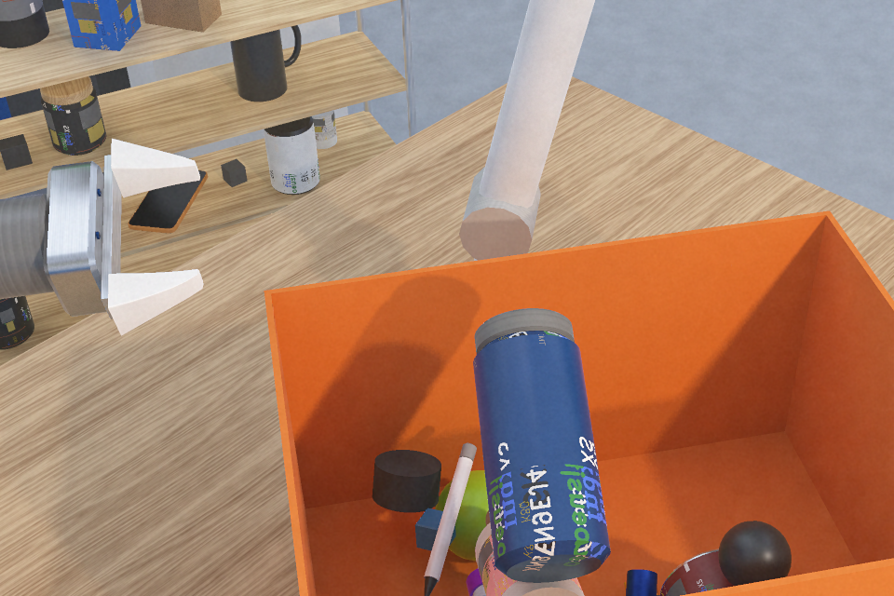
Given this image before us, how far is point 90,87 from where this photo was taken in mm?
1723

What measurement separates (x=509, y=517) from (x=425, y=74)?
244.2 centimetres

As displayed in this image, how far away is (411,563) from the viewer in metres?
0.950

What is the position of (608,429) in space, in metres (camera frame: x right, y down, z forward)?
(0.126, 0.103, 1.001)

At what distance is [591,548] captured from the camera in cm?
70.5

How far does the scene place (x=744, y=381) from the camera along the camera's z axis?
39.14 inches

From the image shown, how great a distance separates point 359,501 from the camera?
99.8cm

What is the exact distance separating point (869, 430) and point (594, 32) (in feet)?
7.982

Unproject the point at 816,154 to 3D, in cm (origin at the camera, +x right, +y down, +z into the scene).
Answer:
(79.2, -30.8, 274.6)

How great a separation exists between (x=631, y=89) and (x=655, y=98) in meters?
0.063

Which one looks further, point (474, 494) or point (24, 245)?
point (474, 494)

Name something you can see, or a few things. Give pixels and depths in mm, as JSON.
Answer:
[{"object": "cap", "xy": [406, 480], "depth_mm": 904}, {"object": "jar", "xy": [538, 448], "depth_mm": 722}]

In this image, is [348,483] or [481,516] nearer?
[481,516]

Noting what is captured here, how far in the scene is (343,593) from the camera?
0.931 meters

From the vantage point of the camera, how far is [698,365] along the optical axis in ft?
3.195

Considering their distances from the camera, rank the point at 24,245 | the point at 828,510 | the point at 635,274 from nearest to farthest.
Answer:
the point at 24,245
the point at 635,274
the point at 828,510

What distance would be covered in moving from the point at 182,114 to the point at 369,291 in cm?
104.9

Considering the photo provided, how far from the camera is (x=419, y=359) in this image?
918mm
